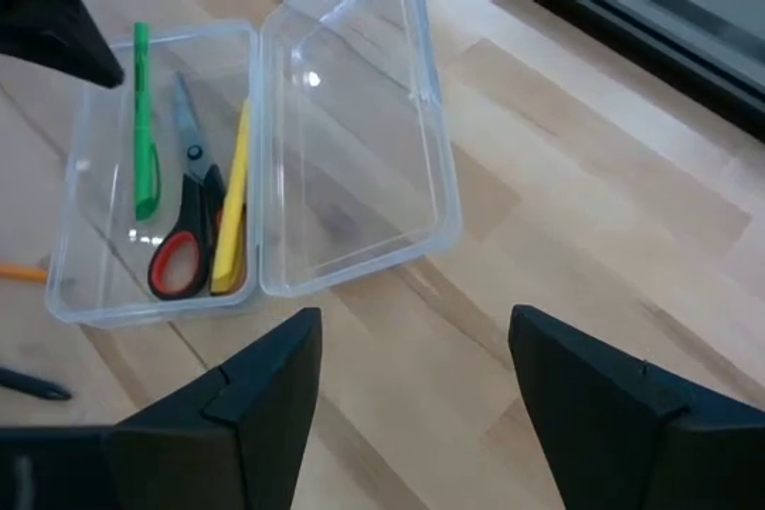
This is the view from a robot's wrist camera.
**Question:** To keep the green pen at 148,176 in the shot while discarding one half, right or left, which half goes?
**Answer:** right

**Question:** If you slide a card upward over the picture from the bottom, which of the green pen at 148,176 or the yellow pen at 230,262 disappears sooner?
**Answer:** the yellow pen

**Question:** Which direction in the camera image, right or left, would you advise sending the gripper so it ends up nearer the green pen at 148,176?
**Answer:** left

